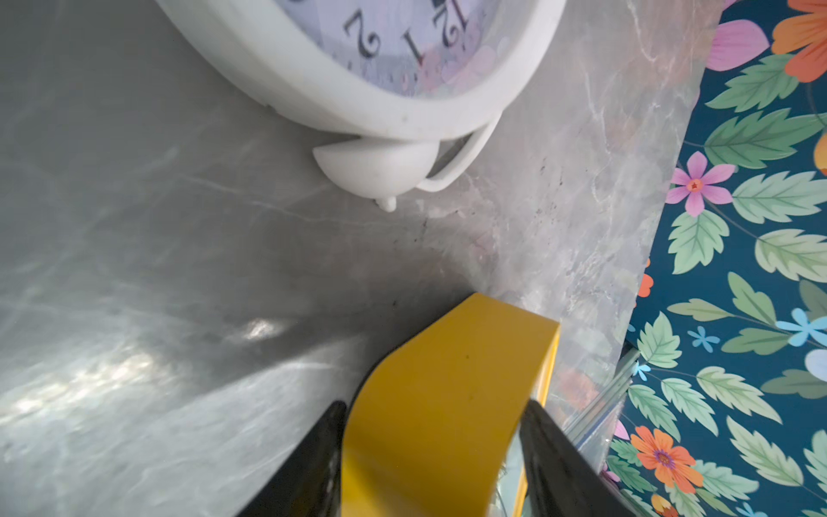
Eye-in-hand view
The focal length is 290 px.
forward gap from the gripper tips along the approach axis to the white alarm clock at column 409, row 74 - 0.011 m
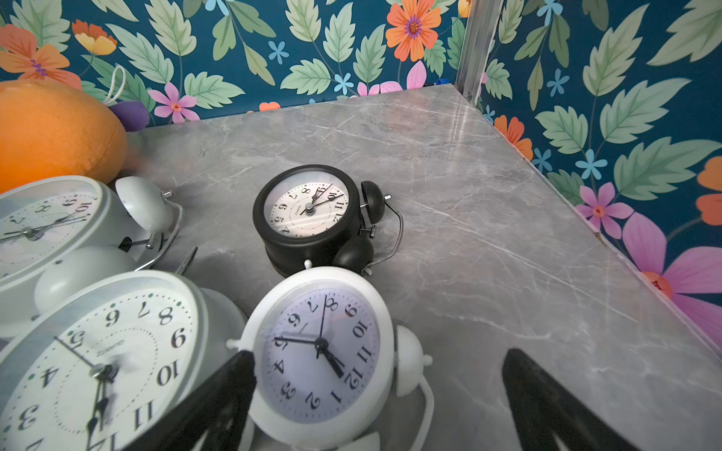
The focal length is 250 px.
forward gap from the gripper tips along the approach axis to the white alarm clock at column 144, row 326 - 0.031 m
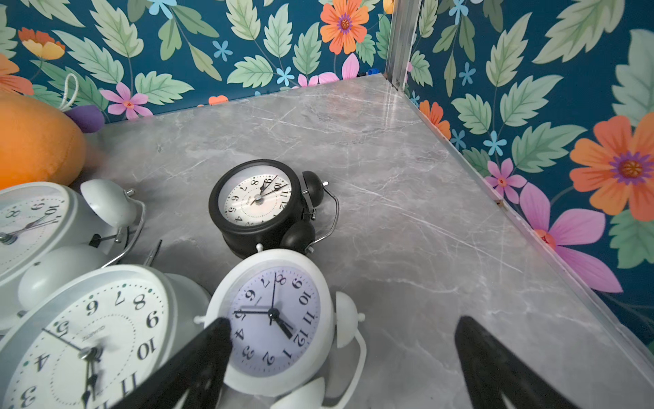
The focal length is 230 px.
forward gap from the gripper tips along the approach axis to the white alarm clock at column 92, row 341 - 0.025 m
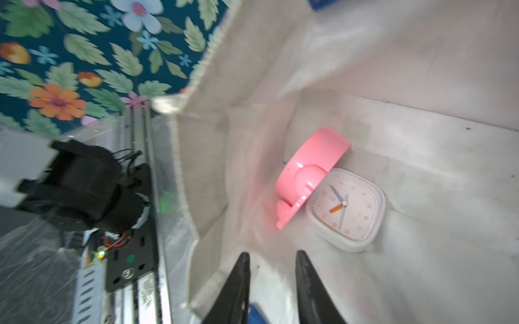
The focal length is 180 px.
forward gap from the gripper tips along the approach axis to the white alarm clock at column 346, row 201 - 0.133 m
